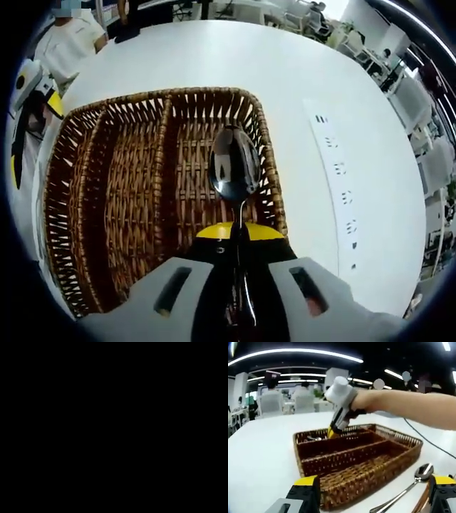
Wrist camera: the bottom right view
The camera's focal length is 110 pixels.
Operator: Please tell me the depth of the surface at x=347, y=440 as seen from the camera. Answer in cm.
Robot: 34.0 centimetres
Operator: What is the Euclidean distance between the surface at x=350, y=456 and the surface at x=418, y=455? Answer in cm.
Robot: 22.0 centimetres
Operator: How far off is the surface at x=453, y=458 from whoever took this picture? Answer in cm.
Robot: 23.0 centimetres
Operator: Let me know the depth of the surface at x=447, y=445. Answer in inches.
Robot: 13.9 inches
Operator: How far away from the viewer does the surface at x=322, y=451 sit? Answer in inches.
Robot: 11.9 inches
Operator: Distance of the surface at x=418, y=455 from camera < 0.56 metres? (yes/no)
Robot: yes
